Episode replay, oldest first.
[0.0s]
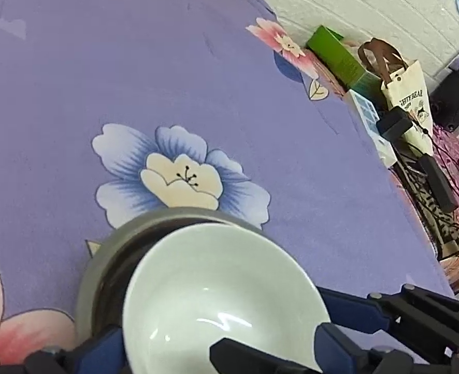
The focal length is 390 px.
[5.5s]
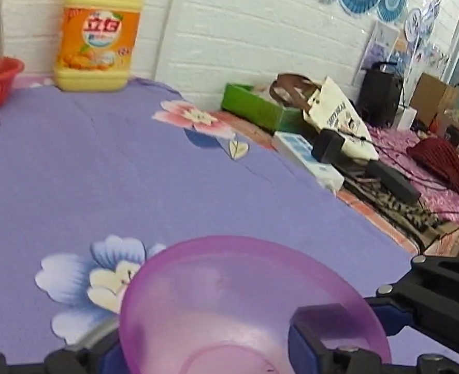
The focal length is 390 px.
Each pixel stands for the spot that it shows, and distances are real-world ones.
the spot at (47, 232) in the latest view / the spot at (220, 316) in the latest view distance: 20 centimeters
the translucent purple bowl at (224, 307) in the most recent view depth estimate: 16 centimeters
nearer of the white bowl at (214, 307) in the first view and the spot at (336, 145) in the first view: The white bowl at (214, 307) in the first view
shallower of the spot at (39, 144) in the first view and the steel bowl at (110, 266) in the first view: The steel bowl at (110, 266) in the first view
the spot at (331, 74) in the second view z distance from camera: 123 centimeters
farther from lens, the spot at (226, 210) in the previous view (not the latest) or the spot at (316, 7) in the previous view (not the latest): The spot at (316, 7) in the previous view (not the latest)
